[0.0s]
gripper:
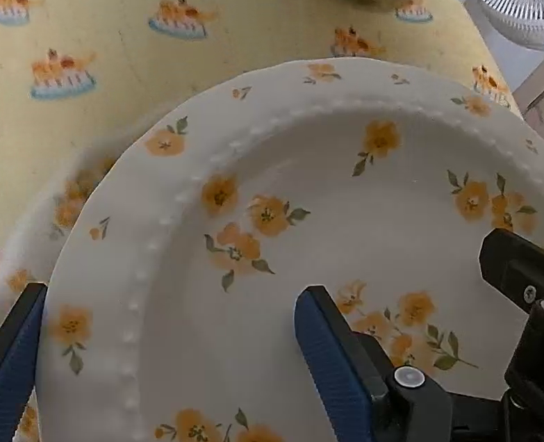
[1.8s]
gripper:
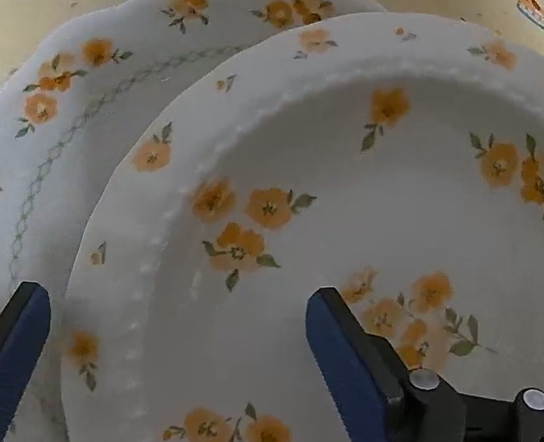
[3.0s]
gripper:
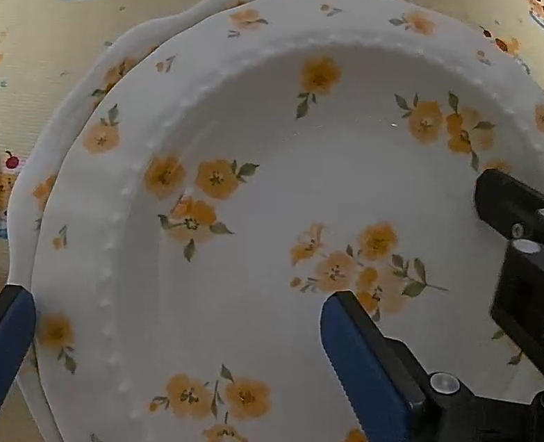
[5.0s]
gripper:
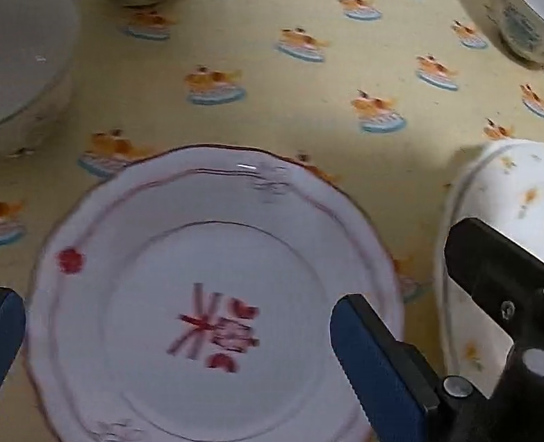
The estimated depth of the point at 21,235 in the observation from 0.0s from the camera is 0.141m.
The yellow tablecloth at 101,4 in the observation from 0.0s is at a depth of 0.230m.
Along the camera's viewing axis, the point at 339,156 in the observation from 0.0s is 0.147m out.
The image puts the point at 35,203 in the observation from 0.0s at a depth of 0.147m.
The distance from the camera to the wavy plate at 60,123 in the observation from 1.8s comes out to 0.123m.
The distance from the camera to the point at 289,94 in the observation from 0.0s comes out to 0.140m.
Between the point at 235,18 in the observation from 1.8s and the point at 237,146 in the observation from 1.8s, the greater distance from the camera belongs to the point at 235,18 in the observation from 1.8s.
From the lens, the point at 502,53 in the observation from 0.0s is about 1.030m away.
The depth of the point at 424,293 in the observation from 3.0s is 0.157m.
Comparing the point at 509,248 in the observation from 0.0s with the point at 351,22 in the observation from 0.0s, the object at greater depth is the point at 351,22 in the observation from 0.0s.
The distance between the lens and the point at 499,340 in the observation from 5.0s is 0.200m.
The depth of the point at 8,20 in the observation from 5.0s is 0.204m.
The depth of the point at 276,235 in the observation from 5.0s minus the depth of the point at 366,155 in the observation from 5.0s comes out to -0.044m.
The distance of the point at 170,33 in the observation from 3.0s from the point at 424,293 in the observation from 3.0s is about 0.134m.
